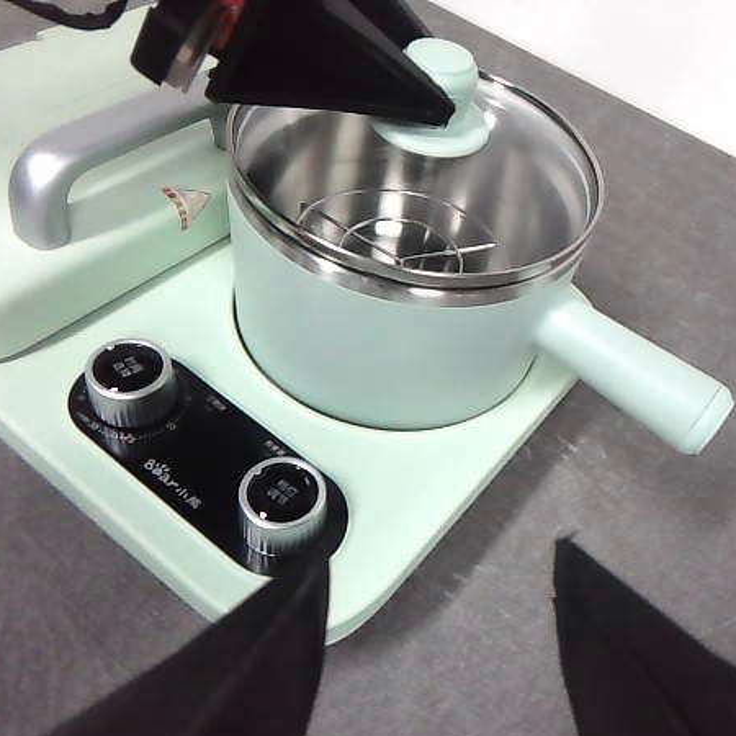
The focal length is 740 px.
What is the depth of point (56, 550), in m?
0.326
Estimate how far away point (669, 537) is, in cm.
38.8
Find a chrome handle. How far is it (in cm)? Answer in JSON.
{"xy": [87, 143], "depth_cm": 30.6}
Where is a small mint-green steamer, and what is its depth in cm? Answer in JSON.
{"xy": [378, 334], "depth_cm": 28.2}
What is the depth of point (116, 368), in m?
0.299
